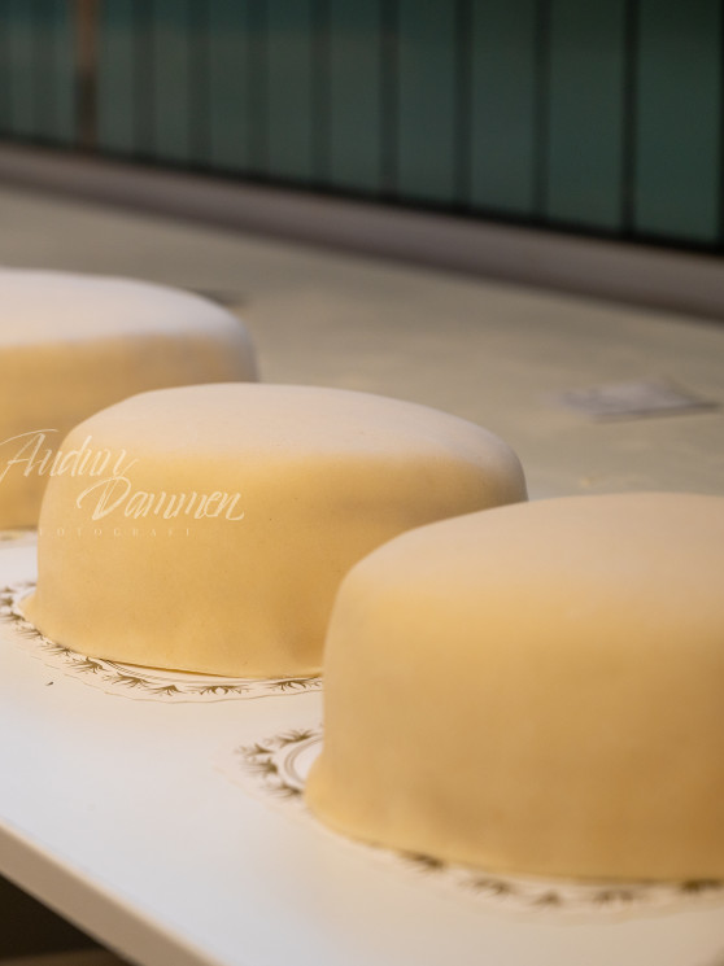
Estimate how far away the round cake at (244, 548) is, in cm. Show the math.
Opposite edges: (58, 448), (524, 498)
Physical span: about 21.3 cm
Span in the image = sqrt((524 - 58)^2 + (498 - 448)^2) = 469 px
Focal length: about 3600 px
Distance from the camera = focal length * physical span / span in the image = 3600 * 21.3 / 469 = 163.5 cm
